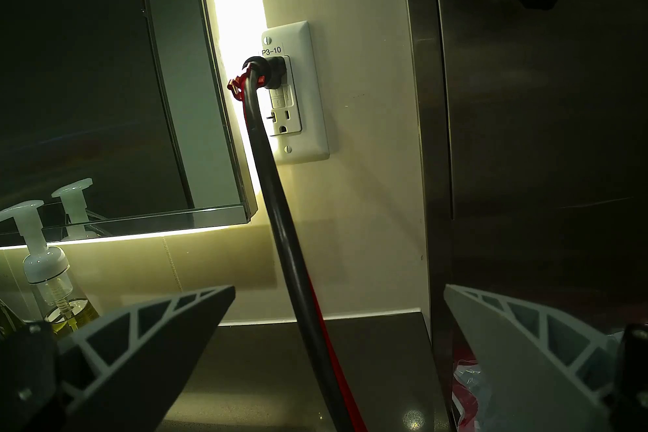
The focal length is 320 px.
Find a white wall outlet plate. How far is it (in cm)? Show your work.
Location: (299, 140)
Edge pixels: (278, 27), (300, 162)
Size in the image = sqrt((300 - 278)**2 + (162 - 27)**2) = 137 px
True size ~ 12.1 cm
Distance = focal length * true size / size in the image = 320 * 12.1 / 137 = 28.3 cm
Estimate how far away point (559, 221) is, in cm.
30.7
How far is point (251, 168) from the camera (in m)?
0.30
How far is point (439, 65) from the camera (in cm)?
26.5
